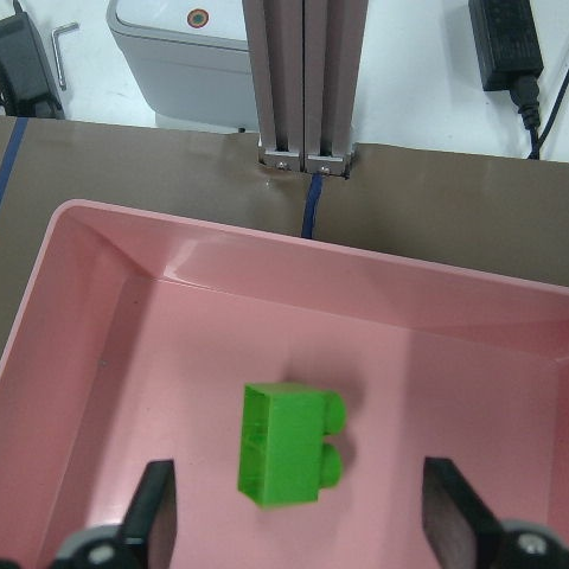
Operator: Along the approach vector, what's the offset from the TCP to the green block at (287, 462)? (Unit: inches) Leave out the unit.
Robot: 5.5
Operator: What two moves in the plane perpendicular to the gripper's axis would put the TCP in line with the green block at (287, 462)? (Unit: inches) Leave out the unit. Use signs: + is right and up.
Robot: (0.2, -2.1)
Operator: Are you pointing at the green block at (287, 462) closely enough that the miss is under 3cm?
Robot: no
